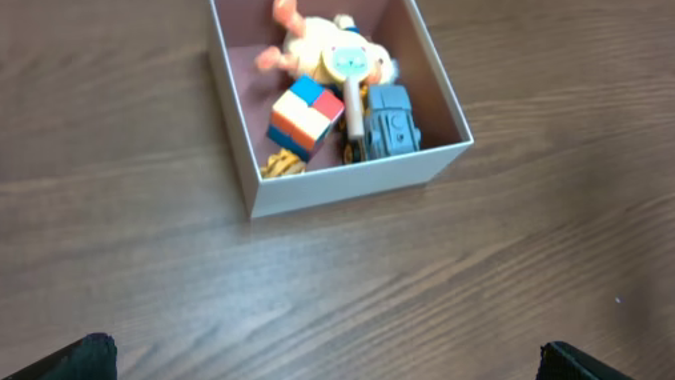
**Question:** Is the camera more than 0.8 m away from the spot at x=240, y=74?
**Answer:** no

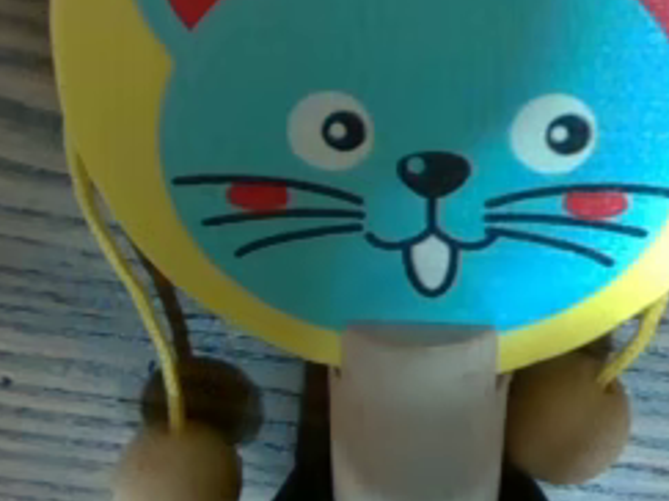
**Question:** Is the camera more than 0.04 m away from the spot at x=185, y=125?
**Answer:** yes

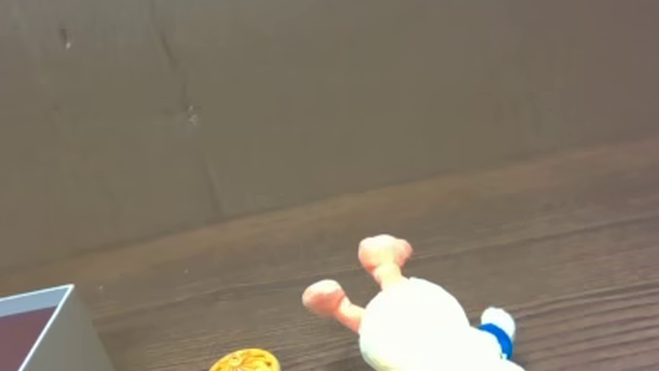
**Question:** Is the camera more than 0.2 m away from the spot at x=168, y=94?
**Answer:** yes

